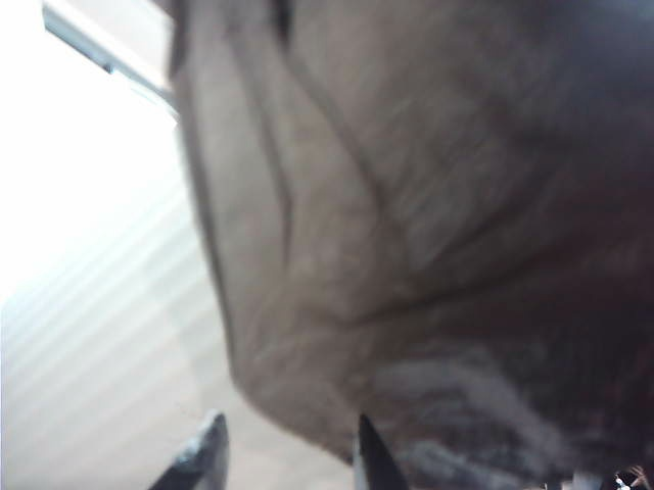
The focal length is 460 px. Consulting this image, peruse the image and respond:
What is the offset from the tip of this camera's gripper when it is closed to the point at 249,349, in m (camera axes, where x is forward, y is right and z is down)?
(0.007, -0.010, -0.015)

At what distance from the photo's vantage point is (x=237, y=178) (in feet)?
0.293

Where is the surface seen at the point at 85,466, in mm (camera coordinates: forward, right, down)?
(152, -82, 72)

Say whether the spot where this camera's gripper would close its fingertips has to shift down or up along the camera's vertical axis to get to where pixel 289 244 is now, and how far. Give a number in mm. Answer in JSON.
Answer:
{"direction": "up", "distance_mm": 38}

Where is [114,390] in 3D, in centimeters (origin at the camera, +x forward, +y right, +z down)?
(14.4, -6.8, 4.5)

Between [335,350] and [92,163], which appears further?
[92,163]

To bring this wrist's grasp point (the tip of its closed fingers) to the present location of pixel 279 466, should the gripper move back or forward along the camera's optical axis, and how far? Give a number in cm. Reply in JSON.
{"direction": "forward", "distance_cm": 3.5}

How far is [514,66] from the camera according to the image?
0.080 m

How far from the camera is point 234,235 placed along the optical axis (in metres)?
0.094

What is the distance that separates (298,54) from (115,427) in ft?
0.411

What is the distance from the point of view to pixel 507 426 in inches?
3.70

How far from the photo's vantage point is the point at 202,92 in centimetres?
7.8

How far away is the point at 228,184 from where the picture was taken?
0.293 feet

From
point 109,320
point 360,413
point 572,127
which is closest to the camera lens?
point 572,127

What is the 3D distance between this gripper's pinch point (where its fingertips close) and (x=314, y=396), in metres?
0.009

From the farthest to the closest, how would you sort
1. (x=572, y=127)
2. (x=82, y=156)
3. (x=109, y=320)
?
(x=82, y=156)
(x=109, y=320)
(x=572, y=127)

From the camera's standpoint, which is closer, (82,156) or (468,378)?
(468,378)

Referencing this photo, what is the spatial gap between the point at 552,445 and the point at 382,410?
1.40 inches

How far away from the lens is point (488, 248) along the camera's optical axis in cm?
8.3

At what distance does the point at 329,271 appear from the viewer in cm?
9.6

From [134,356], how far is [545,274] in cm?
11.8

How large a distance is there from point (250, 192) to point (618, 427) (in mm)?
87

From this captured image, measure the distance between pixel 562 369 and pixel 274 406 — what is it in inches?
2.36

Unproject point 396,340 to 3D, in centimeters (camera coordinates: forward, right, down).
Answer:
(9.0, 1.2, 1.8)

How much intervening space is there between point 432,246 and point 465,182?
0.013 metres

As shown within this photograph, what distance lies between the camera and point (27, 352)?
0.166m

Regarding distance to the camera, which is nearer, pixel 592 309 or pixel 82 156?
pixel 592 309
